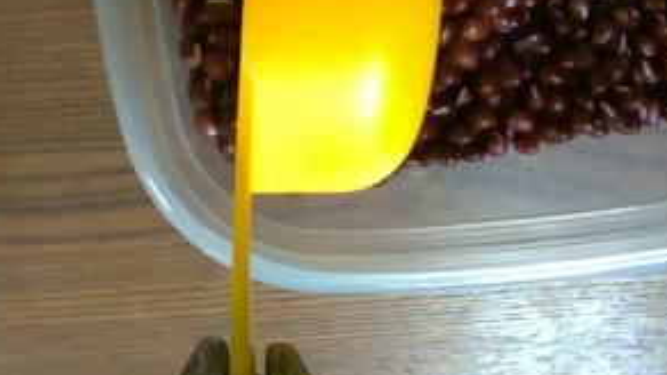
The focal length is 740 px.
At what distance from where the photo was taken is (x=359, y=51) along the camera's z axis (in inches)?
4.46

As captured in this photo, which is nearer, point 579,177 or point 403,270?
point 403,270

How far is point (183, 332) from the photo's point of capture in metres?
0.236

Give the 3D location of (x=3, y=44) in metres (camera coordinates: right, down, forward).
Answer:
(-0.094, -0.040, 0.199)

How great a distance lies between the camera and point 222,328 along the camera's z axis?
23.6 centimetres

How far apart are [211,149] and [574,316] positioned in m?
0.141

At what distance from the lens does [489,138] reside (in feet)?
0.589

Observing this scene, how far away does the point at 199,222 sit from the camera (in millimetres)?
142

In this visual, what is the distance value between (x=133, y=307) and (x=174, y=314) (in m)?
0.013

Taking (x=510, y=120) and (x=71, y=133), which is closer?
(x=510, y=120)

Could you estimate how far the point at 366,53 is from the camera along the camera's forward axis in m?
0.114

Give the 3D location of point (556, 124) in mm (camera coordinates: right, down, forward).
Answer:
(52, -15, 180)

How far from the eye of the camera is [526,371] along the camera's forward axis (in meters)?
0.249

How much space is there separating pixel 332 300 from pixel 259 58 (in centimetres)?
13.7

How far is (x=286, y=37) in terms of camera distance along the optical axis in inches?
4.32

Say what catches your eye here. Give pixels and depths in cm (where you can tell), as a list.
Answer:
- yellow scoop (330, 5): 11.1 cm
- clear plastic tub (492, 234)
